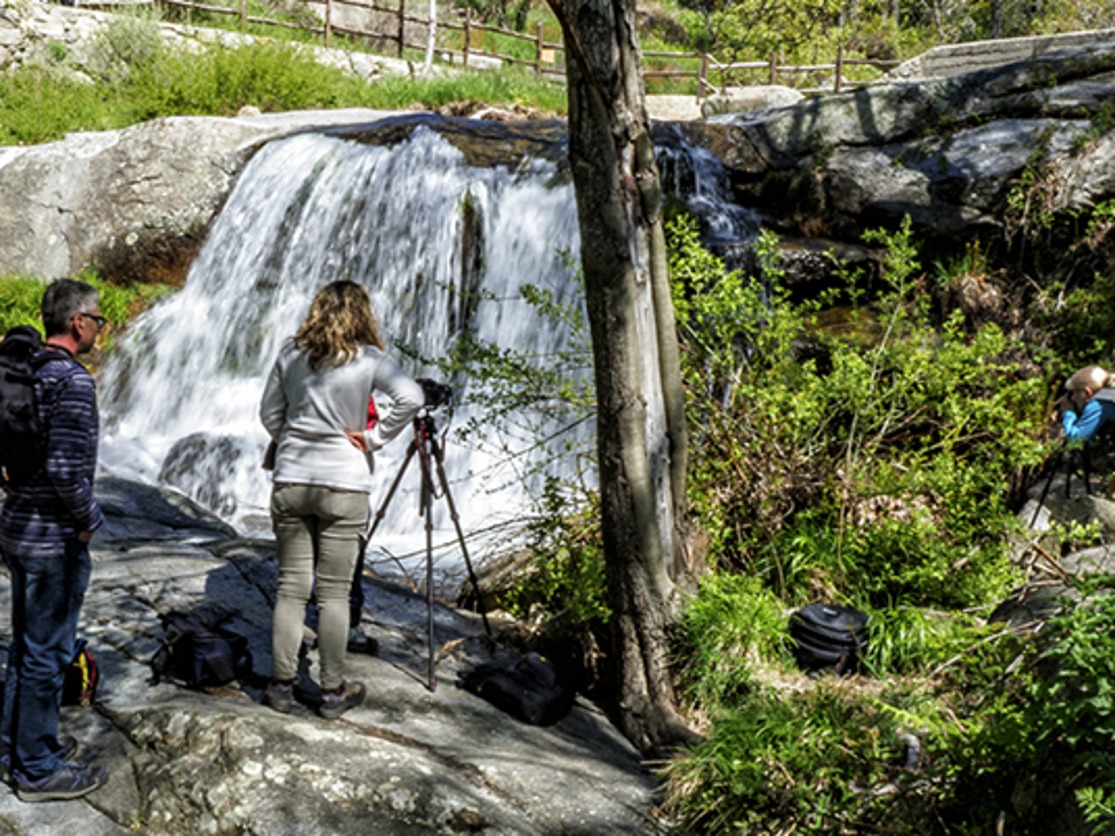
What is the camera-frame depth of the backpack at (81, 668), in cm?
454.7
